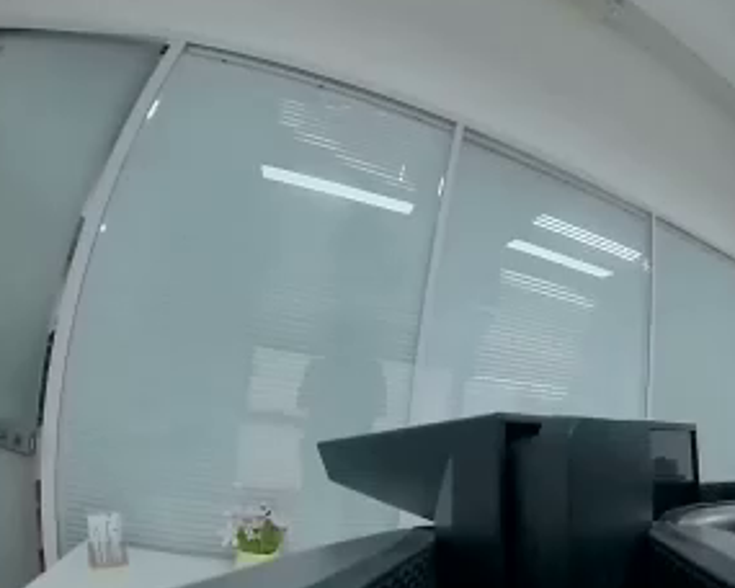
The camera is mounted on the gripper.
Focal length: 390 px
Question: quick q: the surface at x=380, y=326 farther from cam than the surface at x=718, y=235? (yes/no)
Answer: no

Question: quick q: the surface at x=349, y=318 farther from cam than the surface at x=514, y=42? (yes/no)
Answer: no

Question: quick q: the surface at x=468, y=119 farther from cam than the surface at x=576, y=14? (yes/no)
Answer: no

Question: how far apart the surface at x=620, y=184 and the surface at x=576, y=14
Answer: 1.09 m

Question: Tell me the distance between the surface at x=718, y=235 and the surface at x=514, y=42.
Answer: 1.56 m

